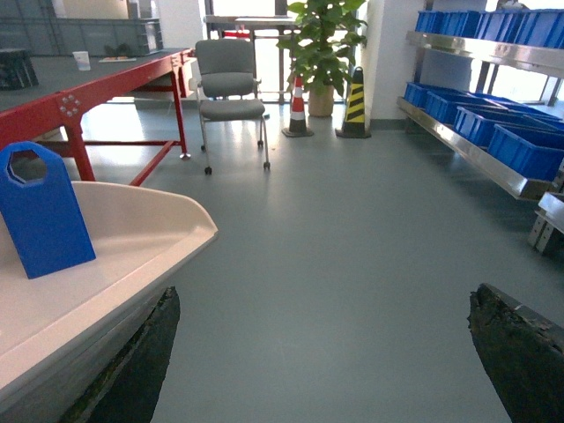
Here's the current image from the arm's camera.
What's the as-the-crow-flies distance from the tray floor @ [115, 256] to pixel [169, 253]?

about 56 millimetres

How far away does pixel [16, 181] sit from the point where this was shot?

about 252 millimetres

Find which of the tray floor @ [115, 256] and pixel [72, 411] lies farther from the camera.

the tray floor @ [115, 256]

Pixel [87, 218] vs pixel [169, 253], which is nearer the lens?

pixel [169, 253]

